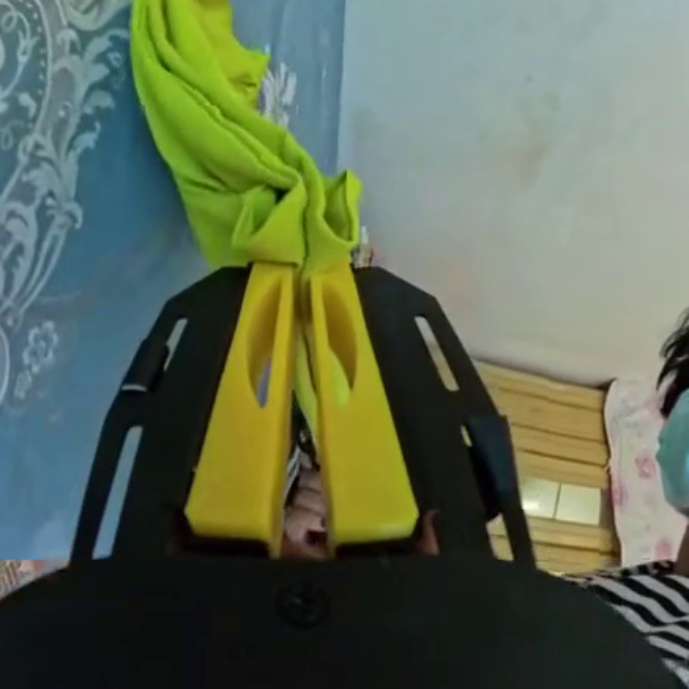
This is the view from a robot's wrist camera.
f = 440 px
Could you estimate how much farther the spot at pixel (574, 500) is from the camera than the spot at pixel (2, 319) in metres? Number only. 1.76
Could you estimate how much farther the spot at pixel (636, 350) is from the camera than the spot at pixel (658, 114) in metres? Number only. 1.06
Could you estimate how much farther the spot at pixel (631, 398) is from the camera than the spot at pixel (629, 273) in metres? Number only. 0.73
